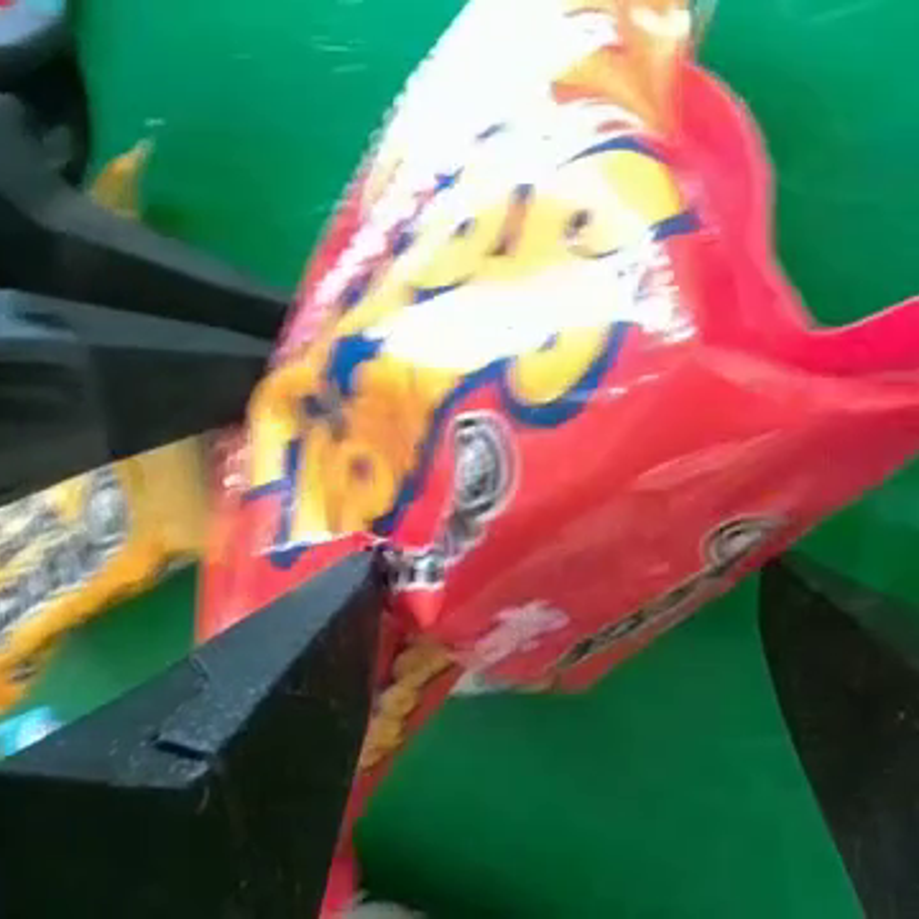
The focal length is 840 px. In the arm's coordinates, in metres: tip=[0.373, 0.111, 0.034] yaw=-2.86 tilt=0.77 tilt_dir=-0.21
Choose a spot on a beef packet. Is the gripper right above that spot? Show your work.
Beef packet: pixel (570, 417)
Spot straight below the gripper: (593, 600)
Offset right in the image ≈ 0.012 m (as if seen from straight overhead; perspective puts the point's pixel left of the landing spot)
Offset up in the image ≈ 0.023 m
Image right, in the arm's axes = (cos(yaw), sin(yaw)) = (cos(-2.86), sin(-2.86)) = (-0.961, -0.278)
Image up, in the arm's axes = (-sin(yaw), cos(yaw)) = (0.278, -0.961)
Move = offset right · image right + offset up · image up = 0.012 · (-0.961, -0.278) + 0.023 · (0.278, -0.961) = (-0.005, -0.025) m
Target = tip + move = (0.373, 0.111) + (-0.005, -0.025) = (0.368, 0.086) m
Distance to move = √((-0.005)² + (-0.025)²) = 0.025 m
Lined up (within 0.02 m)? 0.025 ≥ 0.02, so no
